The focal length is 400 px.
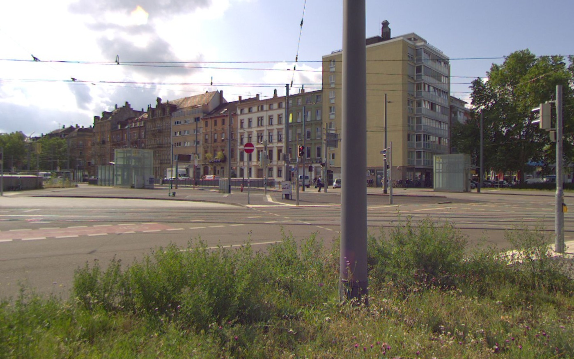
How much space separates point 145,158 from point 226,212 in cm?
3271

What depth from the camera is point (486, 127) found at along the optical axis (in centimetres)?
6109

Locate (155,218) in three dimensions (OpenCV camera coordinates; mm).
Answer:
(-4409, 1250, 13546)

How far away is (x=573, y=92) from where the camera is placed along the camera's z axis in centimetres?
6279

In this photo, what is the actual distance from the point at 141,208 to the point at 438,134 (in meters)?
64.4

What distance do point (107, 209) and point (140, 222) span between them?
5035 mm

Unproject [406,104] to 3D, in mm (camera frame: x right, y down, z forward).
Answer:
(19218, -11591, 64982)

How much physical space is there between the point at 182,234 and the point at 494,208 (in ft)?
51.3

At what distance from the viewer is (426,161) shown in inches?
2669

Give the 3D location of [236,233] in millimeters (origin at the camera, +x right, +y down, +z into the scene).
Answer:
(-1308, 1329, 10384)

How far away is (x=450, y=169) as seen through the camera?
47.6 meters

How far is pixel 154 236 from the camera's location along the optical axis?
9650 millimetres

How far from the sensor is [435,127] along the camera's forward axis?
70.4 meters

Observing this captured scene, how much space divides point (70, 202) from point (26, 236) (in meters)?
11.1

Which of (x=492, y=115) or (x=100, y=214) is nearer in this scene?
(x=100, y=214)

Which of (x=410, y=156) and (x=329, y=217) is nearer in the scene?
(x=329, y=217)

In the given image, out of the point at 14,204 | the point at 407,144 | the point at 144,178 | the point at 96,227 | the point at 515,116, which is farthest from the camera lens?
the point at 407,144

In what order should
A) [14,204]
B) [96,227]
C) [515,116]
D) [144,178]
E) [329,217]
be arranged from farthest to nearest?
[515,116], [144,178], [14,204], [329,217], [96,227]

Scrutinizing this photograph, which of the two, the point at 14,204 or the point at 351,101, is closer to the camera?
the point at 14,204

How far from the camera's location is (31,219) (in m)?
12.4

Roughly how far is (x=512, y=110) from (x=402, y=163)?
16890 millimetres

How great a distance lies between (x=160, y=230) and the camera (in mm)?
10605

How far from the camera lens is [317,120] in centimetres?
7481
